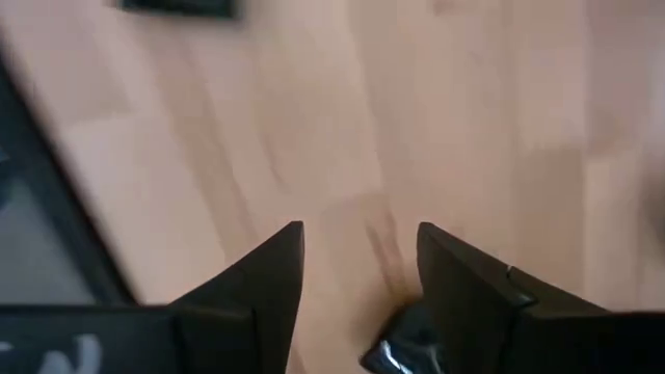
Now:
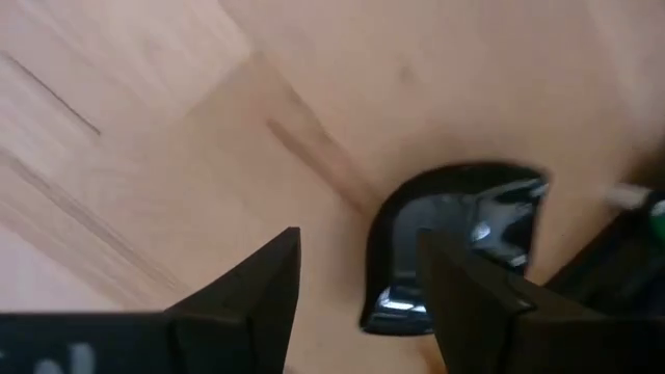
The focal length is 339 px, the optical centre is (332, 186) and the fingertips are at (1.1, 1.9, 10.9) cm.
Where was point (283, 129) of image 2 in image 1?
[374, 233]
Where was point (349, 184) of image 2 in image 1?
[393, 273]
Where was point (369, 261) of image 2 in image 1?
[383, 326]
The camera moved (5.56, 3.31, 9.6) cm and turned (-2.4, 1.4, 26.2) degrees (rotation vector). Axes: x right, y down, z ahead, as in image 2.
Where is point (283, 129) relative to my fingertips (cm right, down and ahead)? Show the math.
Same point in image 1: (374, 233)
Lens distortion: small
Corrected for the turn = (374, 233) rotated by (2.4, -1.4, -26.2) degrees = (379, 198)
Parallax in x = 379 − 283 = 96 px
Pixels from centre = 379 − 332 = 47 px
Depth = (focal length × move right − pixels from centre × move ahead) / parallax = (339 × 5.56 − 47 × 9.6) / 96 = (1884.84 − 451.2) / 96 = 1433.64 / 96 = 14.9 cm
Right of the camera = (x − centre x) × depth / focal length = (283 − 332) × 14.9 / 339 = -2.2 cm
Down from the camera = (y − centre y) × depth / focal length = (129 − 186) × 14.9 / 339 = -2.5 cm
Offset = (right, down, depth) − fingertips = (-2.2, -2.5, 14.9) − (1.1, 1.9, 10.9) = (-3.3, -4.4, 4.0) cm
Is that point where the fingertips would close? no
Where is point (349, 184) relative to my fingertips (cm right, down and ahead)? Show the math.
Same point in image 1: (393, 273)
Lens distortion: small
Corrected for the turn = (393, 273) rotated by (2.4, -1.4, -26.2) degrees = (413, 225)
Parallax in x = 413 − 349 = 64 px
Pixels from centre = 413 − 332 = 81 px
Depth = (focal length × move right − pixels from centre × move ahead) / parallax = (339 × 5.56 − 81 × 9.6) / 64 = (1884.84 − 777.6) / 64 = 1107.24 / 64 = 17.3 cm
Right of the camera = (x − centre x) × depth / focal length = (349 − 332) × 17.3 / 339 = 0.9 cm
Down from the camera = (y − centre y) × depth / focal length = (184 − 186) × 17.3 / 339 = -0.1 cm
Offset = (right, down, depth) − fingertips = (0.9, -0.1, 17.3) − (1.1, 1.9, 10.9) = (-0.2, -2.0, 6.4) cm
Is that point where the fingertips would close? no
